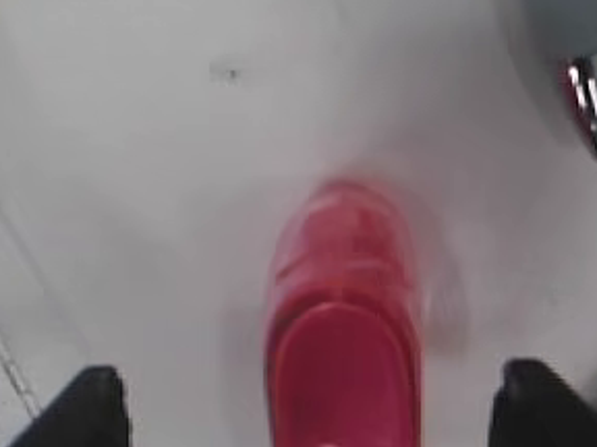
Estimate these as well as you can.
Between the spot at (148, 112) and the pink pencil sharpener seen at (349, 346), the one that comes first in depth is the pink pencil sharpener seen at (349, 346).
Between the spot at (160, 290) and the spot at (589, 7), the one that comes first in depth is the spot at (589, 7).
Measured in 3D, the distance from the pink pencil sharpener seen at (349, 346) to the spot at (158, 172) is five centimetres.
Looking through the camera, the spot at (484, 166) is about fifteen centimetres away.
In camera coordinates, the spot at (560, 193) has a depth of fifteen centimetres.
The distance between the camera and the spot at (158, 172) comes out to fifteen centimetres.
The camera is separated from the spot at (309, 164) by fifteen centimetres.
